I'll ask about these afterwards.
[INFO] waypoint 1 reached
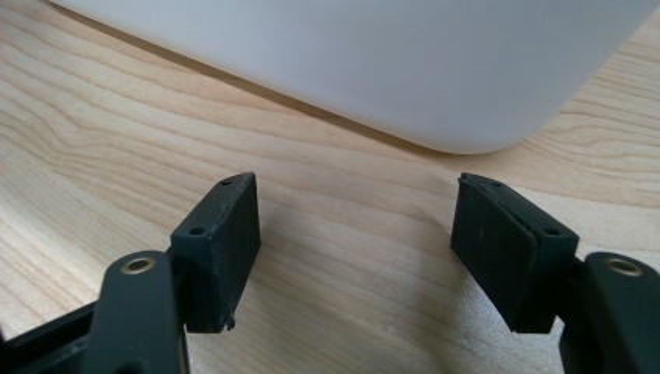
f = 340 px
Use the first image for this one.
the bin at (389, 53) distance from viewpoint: 3.4 inches
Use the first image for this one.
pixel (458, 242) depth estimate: 3.9 inches
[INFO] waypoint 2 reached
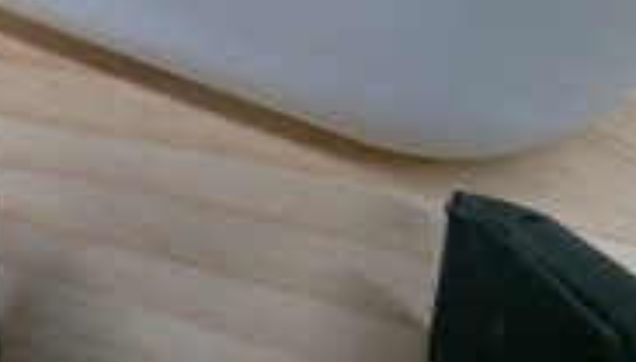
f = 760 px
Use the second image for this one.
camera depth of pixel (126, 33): 4.3 inches
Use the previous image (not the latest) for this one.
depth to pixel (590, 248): 4.1 inches
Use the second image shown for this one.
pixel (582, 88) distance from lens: 4.1 inches
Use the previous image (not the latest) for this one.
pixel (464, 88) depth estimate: 3.4 inches
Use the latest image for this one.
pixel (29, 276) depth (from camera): 4.1 inches
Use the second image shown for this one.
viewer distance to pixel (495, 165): 5.1 inches
